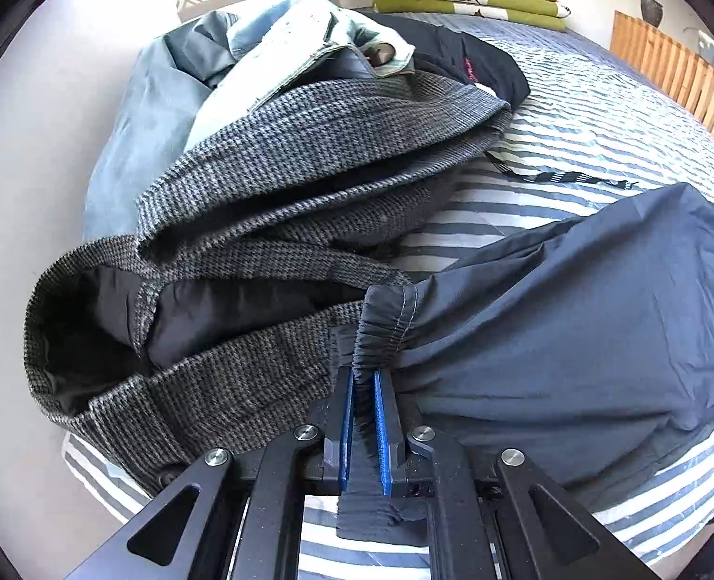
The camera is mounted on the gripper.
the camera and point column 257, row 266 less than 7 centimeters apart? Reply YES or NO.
NO
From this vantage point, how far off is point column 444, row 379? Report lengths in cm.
14 centimeters
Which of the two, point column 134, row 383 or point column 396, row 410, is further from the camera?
point column 134, row 383
